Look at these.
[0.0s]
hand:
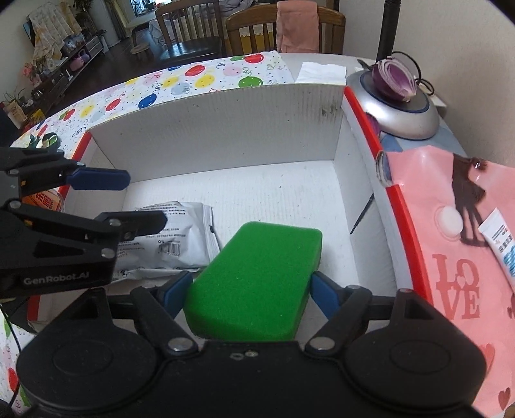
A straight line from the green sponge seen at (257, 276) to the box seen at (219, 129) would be 0.168 metres long.
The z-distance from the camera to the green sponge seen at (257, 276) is 0.135 metres.
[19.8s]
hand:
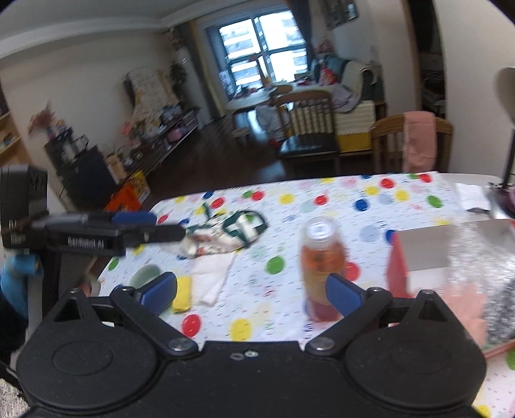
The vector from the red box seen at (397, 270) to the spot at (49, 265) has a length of 0.440 metres.
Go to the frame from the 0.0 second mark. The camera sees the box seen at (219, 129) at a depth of 0.237 metres.
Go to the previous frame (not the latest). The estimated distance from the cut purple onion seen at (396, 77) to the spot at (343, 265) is 0.278 metres.
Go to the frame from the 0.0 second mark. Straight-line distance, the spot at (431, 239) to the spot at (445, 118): 0.350 metres.
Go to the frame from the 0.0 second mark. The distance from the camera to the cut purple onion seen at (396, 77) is 0.255 metres.
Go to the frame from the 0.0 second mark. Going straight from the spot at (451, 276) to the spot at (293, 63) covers 0.457 metres.
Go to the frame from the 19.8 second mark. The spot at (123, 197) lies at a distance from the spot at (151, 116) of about 1.686 metres.
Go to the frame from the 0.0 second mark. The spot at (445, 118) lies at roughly 0.348 metres from the camera.
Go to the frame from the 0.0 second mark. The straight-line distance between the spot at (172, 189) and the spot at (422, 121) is 0.376 metres.
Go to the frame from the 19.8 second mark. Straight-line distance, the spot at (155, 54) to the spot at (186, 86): 0.964 metres.
